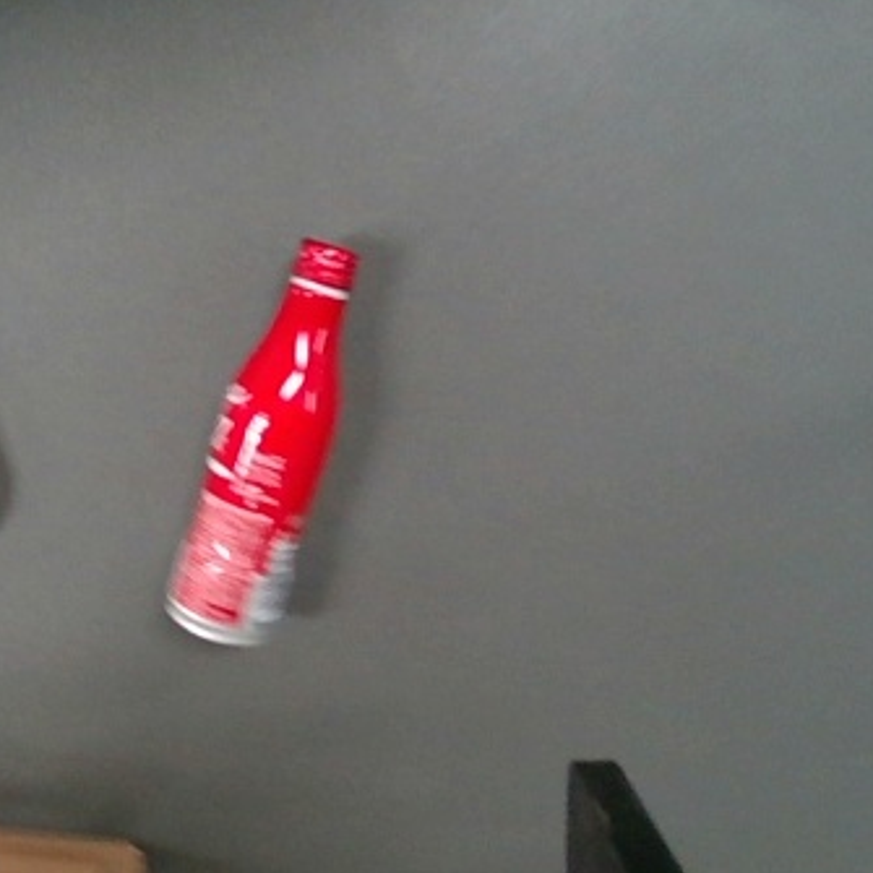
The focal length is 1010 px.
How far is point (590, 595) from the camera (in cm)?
48.4
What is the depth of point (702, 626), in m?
0.484
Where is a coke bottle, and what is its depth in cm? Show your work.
Position in the image: (264, 452)
Endpoints: (211, 642), (331, 243)
Apparent size = √((331 - 211)² + (642 - 243)²) = 417 px
True size ≈ 18.5 cm
Distance = focal length × true size / apparent size = 1010 × 18.5 / 417 = 44.8 cm
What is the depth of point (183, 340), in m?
0.471
